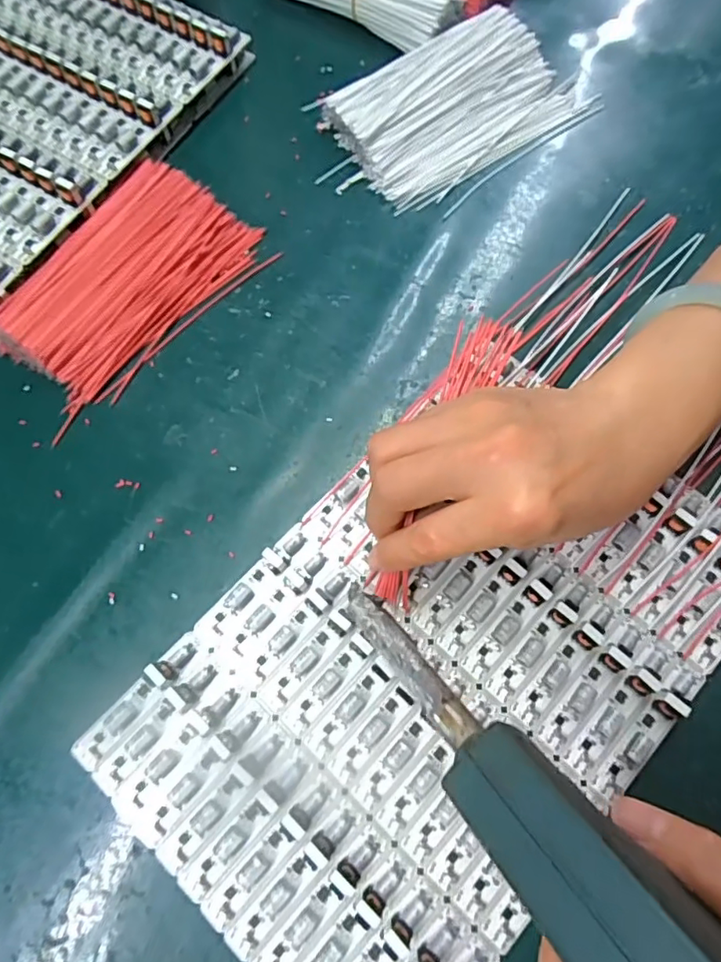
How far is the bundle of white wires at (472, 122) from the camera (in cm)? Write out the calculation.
Opposite edges: (338, 190), (552, 73)
Actual size ≈ 15.9 cm
Size in the image = √((552 - 338)² + (190 - 73)²) = 244 px
Focal length ≈ 560 px
Depth = focal length · actual size / size in the image = 560 · 15.9 / 244 = 36.5 cm
